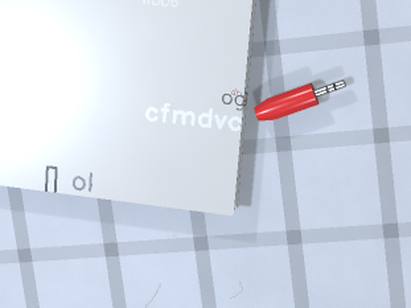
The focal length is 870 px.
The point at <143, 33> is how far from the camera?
37.8 cm.
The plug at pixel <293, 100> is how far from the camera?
37.3 cm.
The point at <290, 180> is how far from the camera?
39.2 cm.
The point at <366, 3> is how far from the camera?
36.8 cm.
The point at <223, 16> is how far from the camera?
36.9 cm.
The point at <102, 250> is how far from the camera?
41.7 cm.
